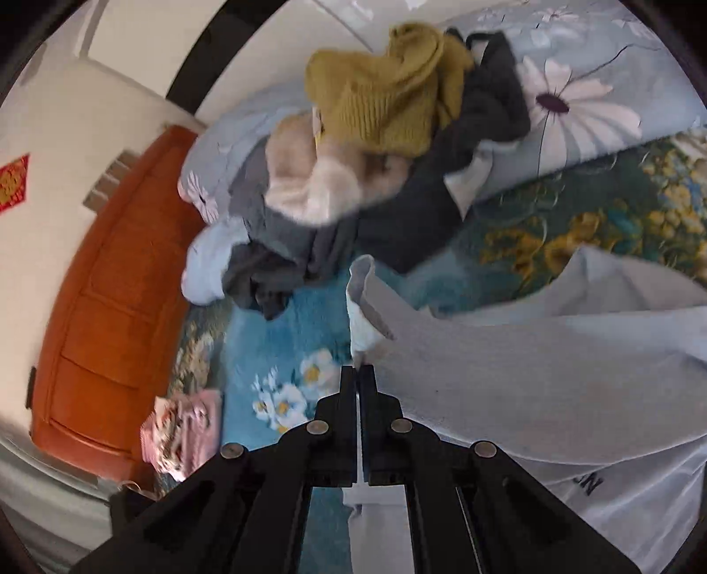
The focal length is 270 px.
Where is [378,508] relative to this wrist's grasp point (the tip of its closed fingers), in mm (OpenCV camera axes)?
(23, 154, 69)

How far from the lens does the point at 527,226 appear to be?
0.212 metres

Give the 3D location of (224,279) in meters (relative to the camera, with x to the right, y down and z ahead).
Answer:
(-0.189, -0.036, 0.367)

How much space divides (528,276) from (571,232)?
62mm

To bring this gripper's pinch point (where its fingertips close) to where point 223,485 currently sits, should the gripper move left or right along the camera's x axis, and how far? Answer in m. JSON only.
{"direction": "left", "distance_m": 0.034}

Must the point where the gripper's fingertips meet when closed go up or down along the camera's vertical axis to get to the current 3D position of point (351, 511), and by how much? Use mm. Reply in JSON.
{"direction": "down", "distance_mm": 176}

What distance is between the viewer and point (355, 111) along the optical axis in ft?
0.625

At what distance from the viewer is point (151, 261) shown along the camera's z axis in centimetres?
91.5

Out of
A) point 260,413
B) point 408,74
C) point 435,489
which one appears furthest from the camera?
point 260,413

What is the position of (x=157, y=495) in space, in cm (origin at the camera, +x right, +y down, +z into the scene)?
(-75.9, 74.8, 64.1)

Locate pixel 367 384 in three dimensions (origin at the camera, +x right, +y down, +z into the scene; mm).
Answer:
(6, 33, 106)

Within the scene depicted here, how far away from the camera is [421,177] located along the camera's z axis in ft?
0.801

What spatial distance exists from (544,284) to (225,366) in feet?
1.985

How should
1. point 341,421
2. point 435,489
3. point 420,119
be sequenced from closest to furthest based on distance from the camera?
point 435,489 < point 341,421 < point 420,119

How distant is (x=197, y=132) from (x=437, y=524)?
1778 mm

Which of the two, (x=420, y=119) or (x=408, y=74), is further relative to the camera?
(x=420, y=119)

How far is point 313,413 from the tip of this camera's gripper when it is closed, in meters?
0.219

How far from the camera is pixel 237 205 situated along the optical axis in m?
0.384

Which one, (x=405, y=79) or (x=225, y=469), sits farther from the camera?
(x=405, y=79)

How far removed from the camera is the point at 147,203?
0.922m

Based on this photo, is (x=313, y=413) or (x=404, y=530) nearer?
(x=404, y=530)

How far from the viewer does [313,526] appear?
9.26 inches

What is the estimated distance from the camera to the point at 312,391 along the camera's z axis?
334 millimetres

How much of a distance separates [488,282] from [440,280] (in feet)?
0.174

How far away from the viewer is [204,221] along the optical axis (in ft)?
3.741

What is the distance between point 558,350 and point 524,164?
185 mm

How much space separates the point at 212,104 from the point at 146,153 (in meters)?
0.582
